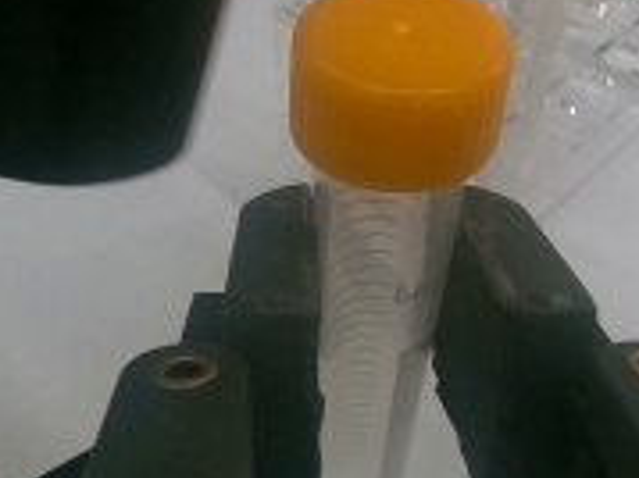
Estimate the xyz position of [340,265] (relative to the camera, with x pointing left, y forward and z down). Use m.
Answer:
(-0.002, 0.081, 0.003)

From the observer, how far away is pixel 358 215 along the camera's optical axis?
0.074m

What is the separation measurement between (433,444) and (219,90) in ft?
0.588

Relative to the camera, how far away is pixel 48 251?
260mm

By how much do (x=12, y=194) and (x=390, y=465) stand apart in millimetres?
213

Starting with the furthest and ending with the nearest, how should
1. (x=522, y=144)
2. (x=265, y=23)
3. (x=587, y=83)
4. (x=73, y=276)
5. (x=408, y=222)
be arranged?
(x=265, y=23) → (x=587, y=83) → (x=73, y=276) → (x=522, y=144) → (x=408, y=222)

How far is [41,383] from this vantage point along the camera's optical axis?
224 millimetres

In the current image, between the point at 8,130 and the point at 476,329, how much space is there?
53 millimetres

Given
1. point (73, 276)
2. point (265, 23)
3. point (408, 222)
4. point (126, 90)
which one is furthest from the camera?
point (265, 23)

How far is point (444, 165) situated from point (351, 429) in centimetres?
4.8

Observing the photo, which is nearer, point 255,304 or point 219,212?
point 255,304

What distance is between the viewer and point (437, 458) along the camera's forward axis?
20.7 cm

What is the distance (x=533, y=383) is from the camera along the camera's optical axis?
3.08 inches

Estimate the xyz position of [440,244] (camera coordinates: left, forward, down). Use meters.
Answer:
(-0.013, 0.081, 0.001)

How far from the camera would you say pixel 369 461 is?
0.353 feet

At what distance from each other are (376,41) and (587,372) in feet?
0.125

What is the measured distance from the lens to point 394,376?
0.094m

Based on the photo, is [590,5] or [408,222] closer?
[408,222]

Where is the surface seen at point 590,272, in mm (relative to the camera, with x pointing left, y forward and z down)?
(-89, 254, 11)

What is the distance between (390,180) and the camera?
0.066 metres

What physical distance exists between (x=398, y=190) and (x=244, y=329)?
0.021 meters

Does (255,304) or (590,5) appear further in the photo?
(590,5)

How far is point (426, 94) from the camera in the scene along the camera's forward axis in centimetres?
6.0
